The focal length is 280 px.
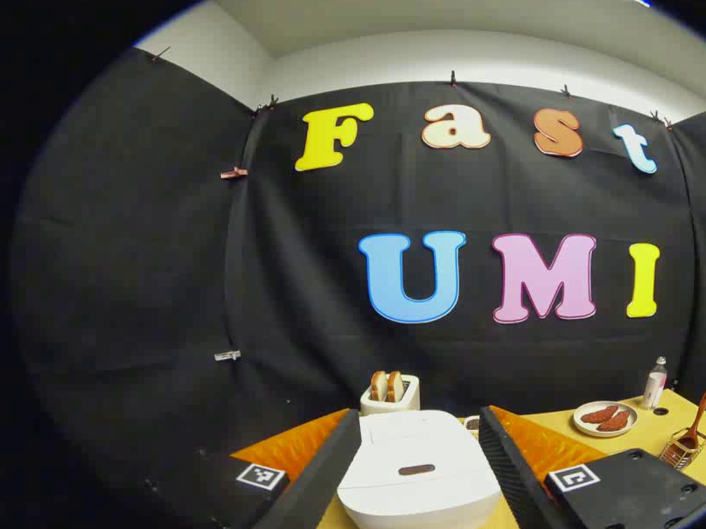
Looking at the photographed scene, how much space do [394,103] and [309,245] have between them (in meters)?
0.679

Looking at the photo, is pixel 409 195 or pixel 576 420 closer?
pixel 576 420

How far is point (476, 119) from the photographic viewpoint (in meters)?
0.797

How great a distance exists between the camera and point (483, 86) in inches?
31.24

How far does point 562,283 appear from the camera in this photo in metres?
0.663

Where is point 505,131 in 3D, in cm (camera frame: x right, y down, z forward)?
(49.1, -54.8, 76.0)

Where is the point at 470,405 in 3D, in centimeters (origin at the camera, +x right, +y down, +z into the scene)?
(35.4, 51.0, 71.7)

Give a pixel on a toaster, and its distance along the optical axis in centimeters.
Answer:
[390,393], 62.9 centimeters

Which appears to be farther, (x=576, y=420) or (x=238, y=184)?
(x=238, y=184)

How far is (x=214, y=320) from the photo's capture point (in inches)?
34.07

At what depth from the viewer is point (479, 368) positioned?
723mm

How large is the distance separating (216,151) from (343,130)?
0.490 metres

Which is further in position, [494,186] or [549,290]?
[494,186]

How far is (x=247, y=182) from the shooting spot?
0.986 m

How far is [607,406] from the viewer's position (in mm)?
449

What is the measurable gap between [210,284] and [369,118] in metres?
0.859

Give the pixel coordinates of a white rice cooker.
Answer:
(419, 488)

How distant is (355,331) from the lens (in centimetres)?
85.2

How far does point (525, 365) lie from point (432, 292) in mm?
400
